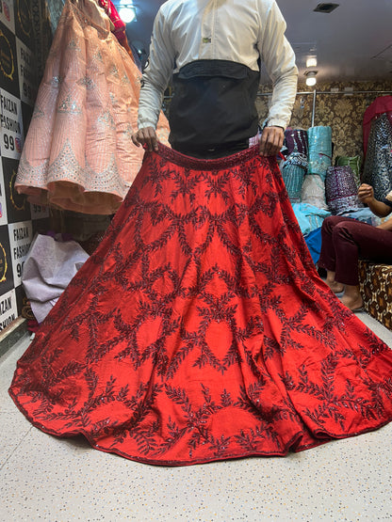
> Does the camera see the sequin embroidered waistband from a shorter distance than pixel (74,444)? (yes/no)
no
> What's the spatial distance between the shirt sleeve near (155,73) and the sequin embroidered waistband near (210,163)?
around 1.6 feet
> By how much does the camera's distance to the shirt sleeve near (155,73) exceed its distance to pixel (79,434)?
around 1.7 feet
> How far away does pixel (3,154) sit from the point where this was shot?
around 6.9 feet
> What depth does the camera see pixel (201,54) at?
around 6.1 feet
